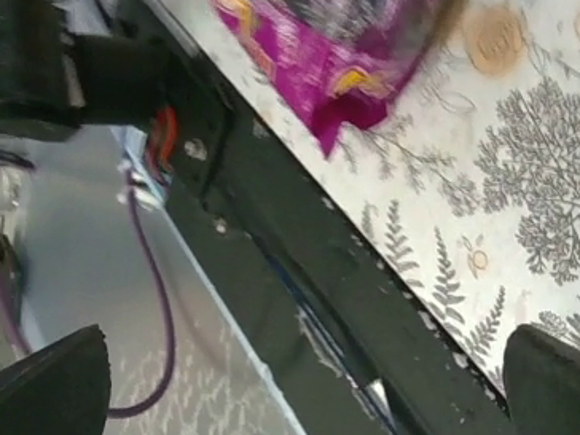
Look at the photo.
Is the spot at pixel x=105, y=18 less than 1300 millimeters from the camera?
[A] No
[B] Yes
B
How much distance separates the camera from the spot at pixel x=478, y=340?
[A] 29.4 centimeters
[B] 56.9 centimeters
A
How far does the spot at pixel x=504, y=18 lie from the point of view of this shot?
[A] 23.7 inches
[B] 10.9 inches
B
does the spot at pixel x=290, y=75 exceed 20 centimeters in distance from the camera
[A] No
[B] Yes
B
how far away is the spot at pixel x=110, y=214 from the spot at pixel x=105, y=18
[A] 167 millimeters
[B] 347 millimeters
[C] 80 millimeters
A
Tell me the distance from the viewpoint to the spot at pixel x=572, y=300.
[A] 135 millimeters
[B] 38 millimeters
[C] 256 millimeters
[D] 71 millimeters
C
